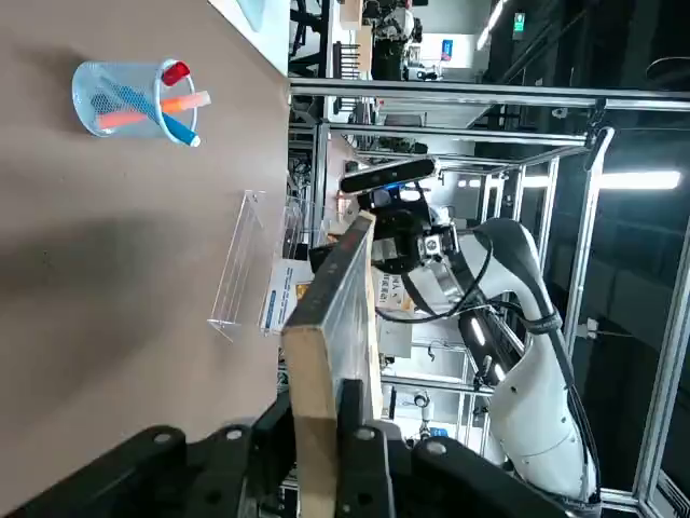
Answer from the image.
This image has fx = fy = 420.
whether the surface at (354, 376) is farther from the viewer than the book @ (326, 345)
yep
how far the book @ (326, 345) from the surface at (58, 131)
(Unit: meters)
0.462m
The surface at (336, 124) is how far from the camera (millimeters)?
1916mm
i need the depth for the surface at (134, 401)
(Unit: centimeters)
60.0cm
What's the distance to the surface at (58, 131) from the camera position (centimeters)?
42.9cm
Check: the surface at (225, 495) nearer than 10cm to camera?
yep
